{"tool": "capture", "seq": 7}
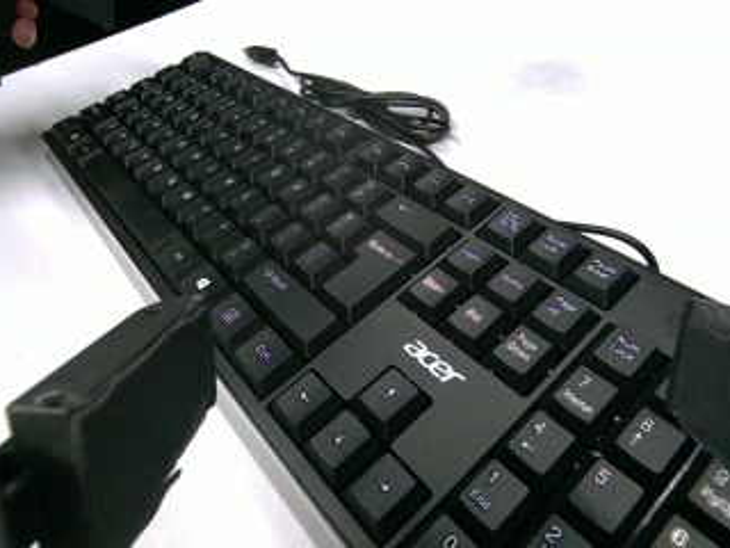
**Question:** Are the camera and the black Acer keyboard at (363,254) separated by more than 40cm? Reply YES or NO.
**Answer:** NO.

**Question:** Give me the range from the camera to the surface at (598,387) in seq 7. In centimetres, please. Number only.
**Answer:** 13.6

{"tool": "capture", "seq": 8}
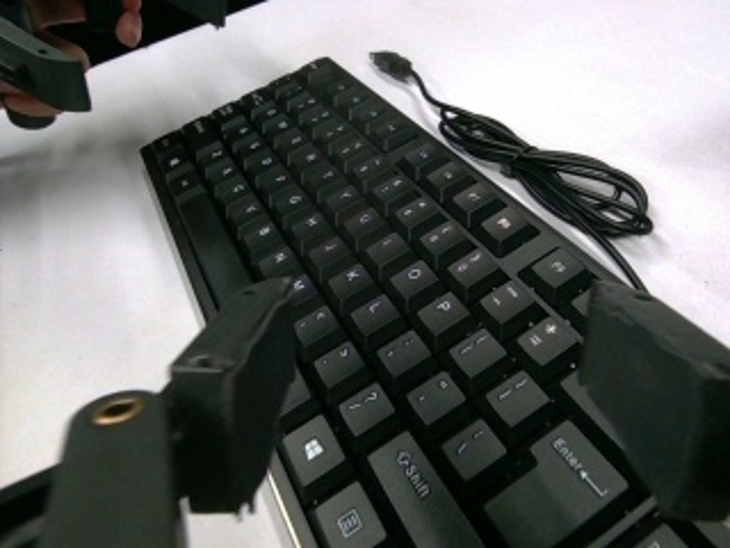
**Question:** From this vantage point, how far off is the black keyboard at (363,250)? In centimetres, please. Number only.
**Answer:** 19.8

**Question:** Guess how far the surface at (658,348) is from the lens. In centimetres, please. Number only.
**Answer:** 7.3

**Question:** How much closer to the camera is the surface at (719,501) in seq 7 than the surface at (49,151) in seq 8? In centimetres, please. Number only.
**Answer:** 23.7

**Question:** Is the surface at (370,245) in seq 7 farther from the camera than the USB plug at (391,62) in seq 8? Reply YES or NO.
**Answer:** NO.

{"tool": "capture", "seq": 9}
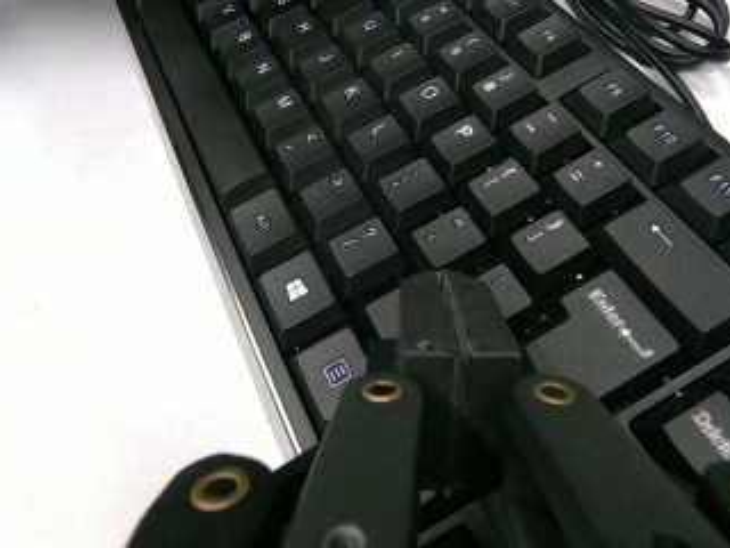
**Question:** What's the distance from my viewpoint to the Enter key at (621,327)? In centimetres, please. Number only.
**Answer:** 10.2

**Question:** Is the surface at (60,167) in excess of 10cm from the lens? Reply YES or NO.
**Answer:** YES.

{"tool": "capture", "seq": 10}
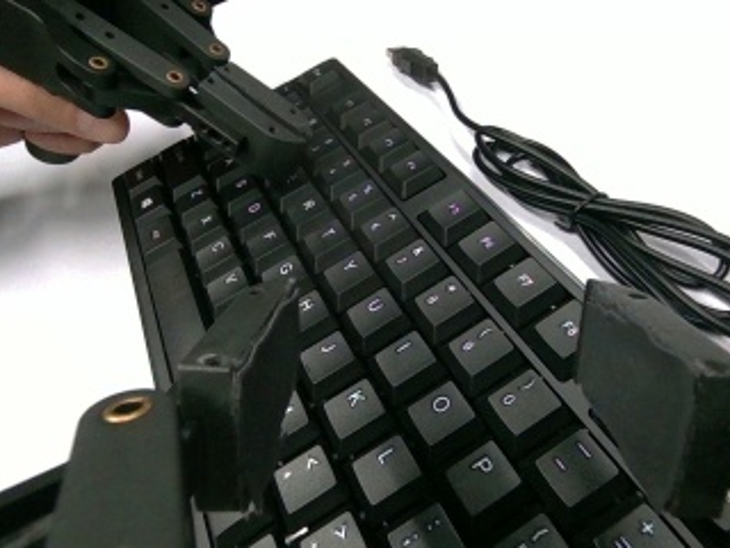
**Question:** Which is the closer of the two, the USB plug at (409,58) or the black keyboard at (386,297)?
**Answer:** black keyboard

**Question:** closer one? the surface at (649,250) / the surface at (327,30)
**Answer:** surface at (649,250)

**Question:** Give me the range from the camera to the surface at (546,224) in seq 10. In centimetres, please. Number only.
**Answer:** 18.0

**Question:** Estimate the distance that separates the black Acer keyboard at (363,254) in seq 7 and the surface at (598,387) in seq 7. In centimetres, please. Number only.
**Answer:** 9.4

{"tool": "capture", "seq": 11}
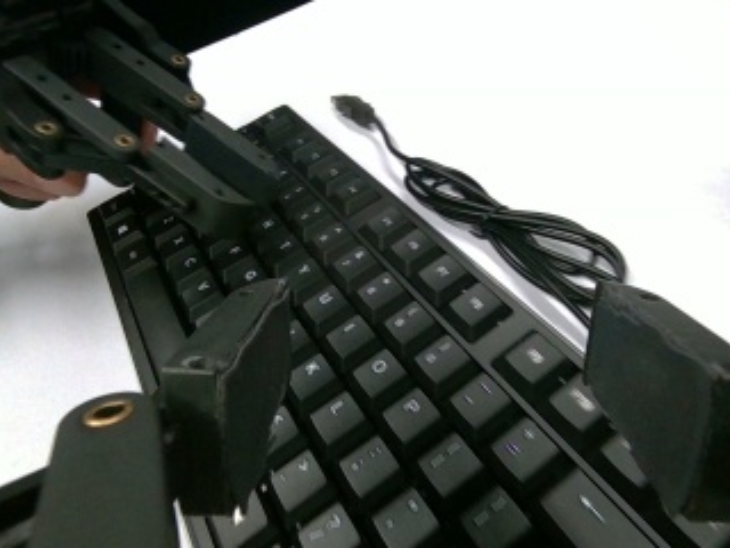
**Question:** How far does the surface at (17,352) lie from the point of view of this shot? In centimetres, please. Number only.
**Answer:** 23.8

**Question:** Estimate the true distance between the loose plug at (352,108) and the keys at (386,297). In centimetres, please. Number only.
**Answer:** 16.0

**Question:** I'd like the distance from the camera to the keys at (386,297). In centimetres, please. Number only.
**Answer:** 18.2

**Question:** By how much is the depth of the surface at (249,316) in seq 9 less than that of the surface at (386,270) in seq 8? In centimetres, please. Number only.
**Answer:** 5.9

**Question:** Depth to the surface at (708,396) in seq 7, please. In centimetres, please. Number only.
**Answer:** 7.7

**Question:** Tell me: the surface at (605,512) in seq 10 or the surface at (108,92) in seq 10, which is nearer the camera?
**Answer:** surface at (605,512) in seq 10

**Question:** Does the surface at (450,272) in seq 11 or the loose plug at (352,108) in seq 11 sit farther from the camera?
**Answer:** loose plug at (352,108) in seq 11

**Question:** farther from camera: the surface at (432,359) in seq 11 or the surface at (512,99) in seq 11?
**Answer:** surface at (512,99) in seq 11

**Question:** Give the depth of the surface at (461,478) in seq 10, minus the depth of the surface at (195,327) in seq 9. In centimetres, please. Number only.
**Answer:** -2.8

